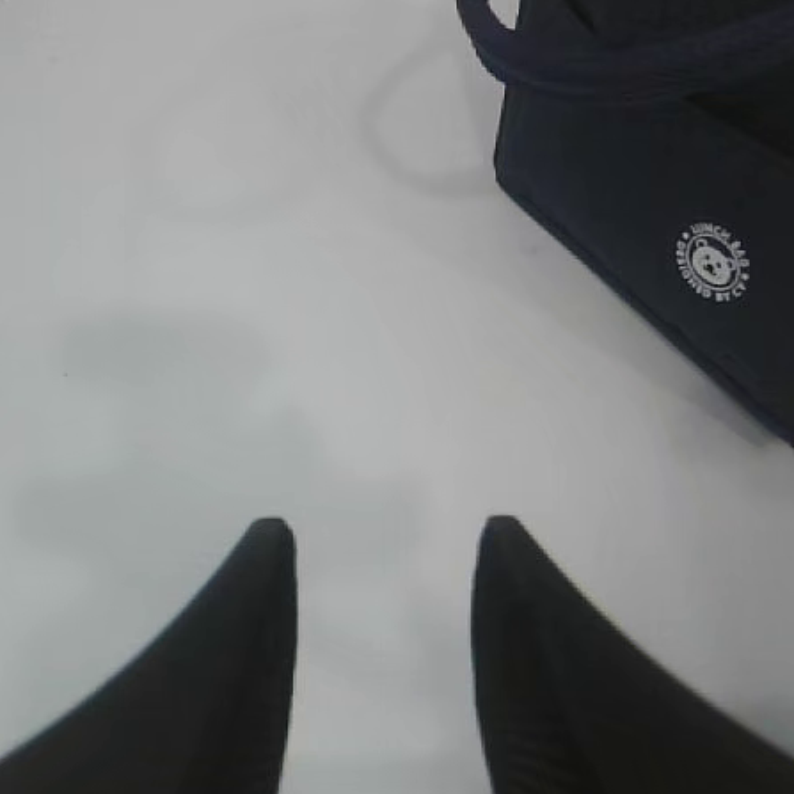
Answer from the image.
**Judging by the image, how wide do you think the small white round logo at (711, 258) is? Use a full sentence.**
The small white round logo at (711, 258) has a width of 3.4 centimetres.

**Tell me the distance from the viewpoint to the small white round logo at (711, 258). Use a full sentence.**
The camera is separated from the small white round logo at (711, 258) by 35.3 centimetres.

